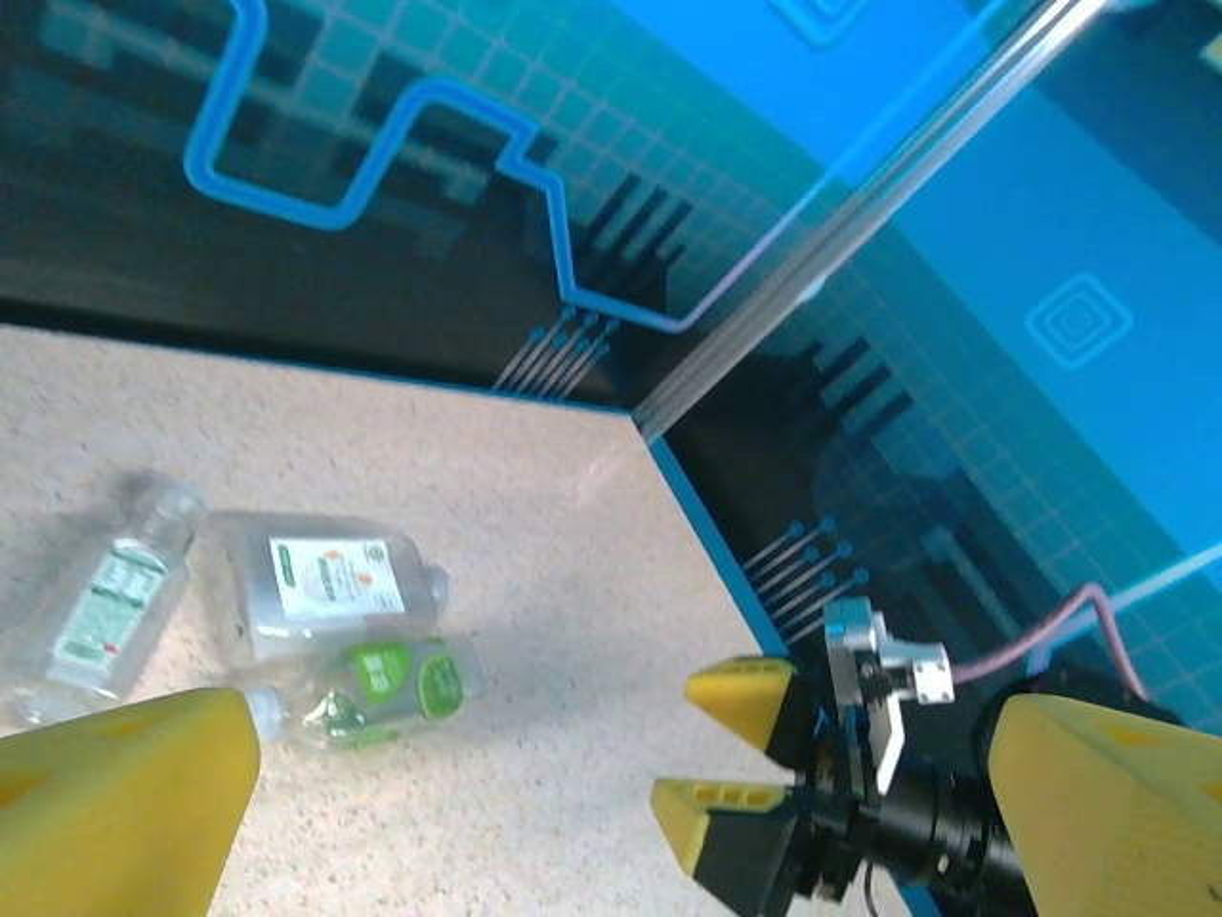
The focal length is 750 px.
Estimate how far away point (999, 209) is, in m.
0.80
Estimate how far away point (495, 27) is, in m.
0.53
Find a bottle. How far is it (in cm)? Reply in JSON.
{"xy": [363, 696], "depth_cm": 46.1}
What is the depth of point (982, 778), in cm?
36.2
